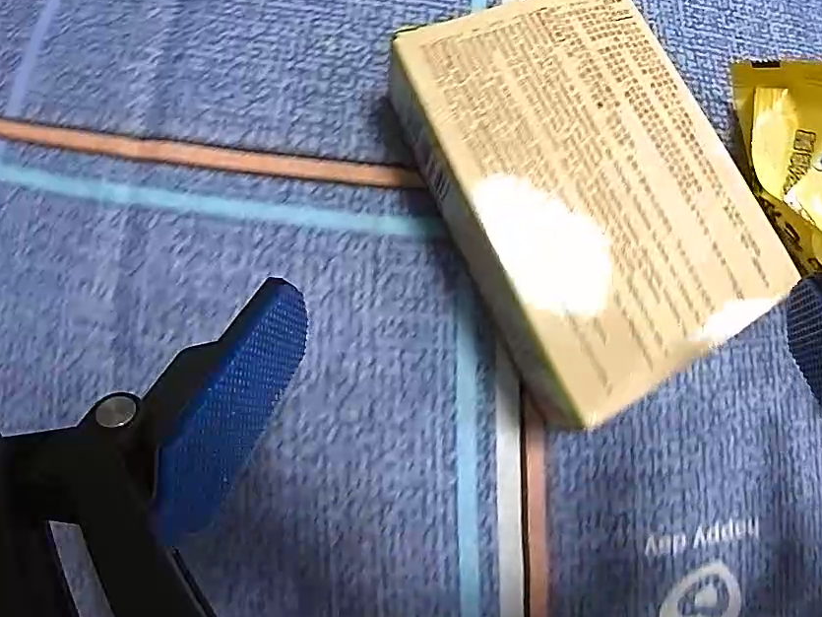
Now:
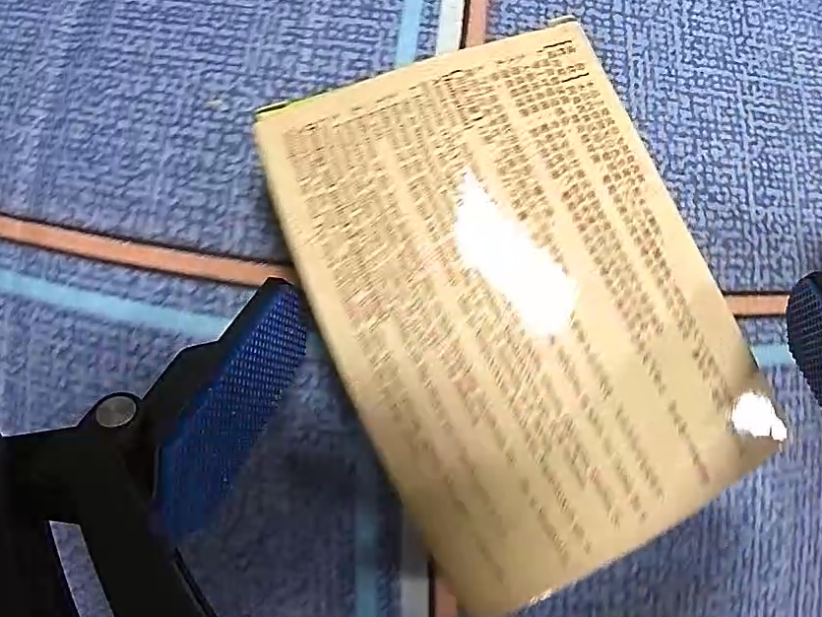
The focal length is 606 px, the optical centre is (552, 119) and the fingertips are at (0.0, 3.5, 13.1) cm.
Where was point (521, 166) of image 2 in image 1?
[595, 72]
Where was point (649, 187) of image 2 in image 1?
[681, 94]
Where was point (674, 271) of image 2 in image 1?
[706, 152]
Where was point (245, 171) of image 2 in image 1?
[356, 96]
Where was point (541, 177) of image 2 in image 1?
[609, 81]
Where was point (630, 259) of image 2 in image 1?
[675, 139]
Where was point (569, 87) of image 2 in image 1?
[620, 24]
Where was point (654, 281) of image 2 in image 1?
[694, 157]
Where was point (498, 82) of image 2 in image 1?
[572, 17]
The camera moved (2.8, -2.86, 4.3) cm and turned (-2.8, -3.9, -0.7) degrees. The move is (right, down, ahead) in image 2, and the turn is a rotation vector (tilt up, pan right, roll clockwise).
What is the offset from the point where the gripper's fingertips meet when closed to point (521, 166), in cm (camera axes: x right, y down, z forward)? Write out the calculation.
Same point in image 1: (595, 72)
Lens distortion: small
Without the rotation = (595, 72) rotated by (2.8, 3.9, 0.7) degrees = (638, 42)
Parallax in y = 42 - 166 = -124 px
Pixels from centre = 42 - 119 = -77 px
Depth = (focal length · move down - pixels from centre · move ahead) / parallax = (606 · (-2.86) - (-77) · 4.3) / (-124) = (-1733.16 - (-331.1)) / (-124) = -1402.06 / (-124) = 11.3 cm
Right of the camera = (x - centre x) · depth / focal length = (521 - 552) · 11.3 / 606 = -0.6 cm
Down from the camera = (y - centre y) · depth / focal length = (166 - 119) · 11.3 / 606 = 0.9 cm
From the fingertips = (right, down, depth) - fingertips = (-0.6, 0.9, 11.3) - (0.0, 3.5, 13.1) = (-0.6, -2.6, -1.8) cm
Between the fingers? no
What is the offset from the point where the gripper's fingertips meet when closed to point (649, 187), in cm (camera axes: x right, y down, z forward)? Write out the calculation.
Same point in image 1: (681, 94)
Lens distortion: small
Without the rotation = (681, 94) rotated by (2.8, 3.9, 0.7) degrees = (726, 65)
Parallax in y = 65 - 187 = -122 px
Pixels from centre = 65 - 119 = -54 px
Depth = (focal length · move down - pixels from centre · move ahead) / parallax = (606 · (-2.86) - (-54) · 4.3) / (-122) = (-1733.16 - (-232.2)) / (-122) = -1500.96 / (-122) = 12.3 cm
Right of the camera = (x - centre x) · depth / focal length = (649 - 552) · 12.3 / 606 = 2.0 cm
Down from the camera = (y - centre y) · depth / focal length = (187 - 119) · 12.3 / 606 = 1.4 cm
From the fingertips = (right, down, depth) - fingertips = (2.0, 1.4, 12.3) - (0.0, 3.5, 13.1) = (2.0, -2.1, -0.8) cm
Between the fingers? no
